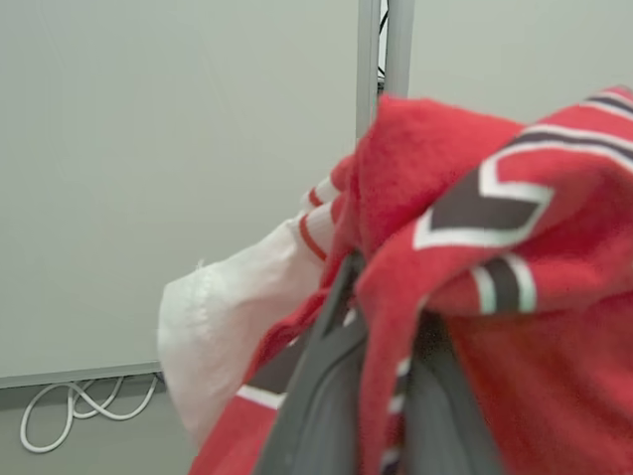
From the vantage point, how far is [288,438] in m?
0.063

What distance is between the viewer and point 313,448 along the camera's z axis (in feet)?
0.202

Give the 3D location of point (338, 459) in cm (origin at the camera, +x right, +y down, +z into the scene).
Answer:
(0.3, 2.8, 6.1)

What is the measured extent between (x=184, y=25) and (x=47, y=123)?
0.222 metres

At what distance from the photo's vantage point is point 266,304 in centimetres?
12.6

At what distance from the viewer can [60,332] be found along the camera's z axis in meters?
0.809

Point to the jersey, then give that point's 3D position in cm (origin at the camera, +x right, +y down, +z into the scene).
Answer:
(548, 280), at (3.5, 0.7, 7.1)

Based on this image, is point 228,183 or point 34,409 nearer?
point 228,183

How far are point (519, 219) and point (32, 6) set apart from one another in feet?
2.388

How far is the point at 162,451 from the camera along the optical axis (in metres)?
0.774

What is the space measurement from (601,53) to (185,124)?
63.3cm

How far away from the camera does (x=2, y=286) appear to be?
2.519 ft

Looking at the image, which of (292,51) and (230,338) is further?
(292,51)

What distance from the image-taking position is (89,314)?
0.802 meters

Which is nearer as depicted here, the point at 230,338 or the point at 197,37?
the point at 230,338

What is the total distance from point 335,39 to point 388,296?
0.665 m

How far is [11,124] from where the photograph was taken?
681 mm

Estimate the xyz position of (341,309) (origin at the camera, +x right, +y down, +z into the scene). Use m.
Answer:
(0.004, 0.013, 0.087)
